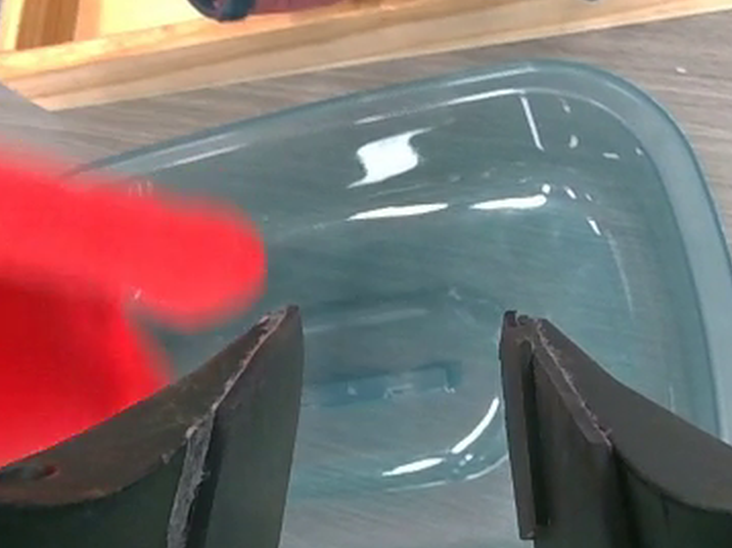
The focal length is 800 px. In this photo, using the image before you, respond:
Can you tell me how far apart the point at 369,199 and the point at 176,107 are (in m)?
0.153

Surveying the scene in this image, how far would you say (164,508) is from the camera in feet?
0.243

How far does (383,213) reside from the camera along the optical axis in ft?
1.441

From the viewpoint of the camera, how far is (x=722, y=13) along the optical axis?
400 mm

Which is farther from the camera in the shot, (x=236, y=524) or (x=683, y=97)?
(x=683, y=97)

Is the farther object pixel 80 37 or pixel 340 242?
pixel 80 37

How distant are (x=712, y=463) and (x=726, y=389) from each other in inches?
9.23

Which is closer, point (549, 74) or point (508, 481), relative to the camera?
point (549, 74)

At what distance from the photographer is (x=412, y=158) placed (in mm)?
420

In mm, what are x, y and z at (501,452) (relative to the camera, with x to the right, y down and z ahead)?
(66, 86, 388)

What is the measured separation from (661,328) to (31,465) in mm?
340

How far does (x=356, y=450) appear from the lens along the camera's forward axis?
0.415m

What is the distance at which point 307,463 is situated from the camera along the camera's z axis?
42.3 cm

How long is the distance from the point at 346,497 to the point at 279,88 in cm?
24.1

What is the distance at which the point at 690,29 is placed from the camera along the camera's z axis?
1.326ft

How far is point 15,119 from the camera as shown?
557 millimetres

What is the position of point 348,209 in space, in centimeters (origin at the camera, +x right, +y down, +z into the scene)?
(-0.9, -3.6, 44.7)
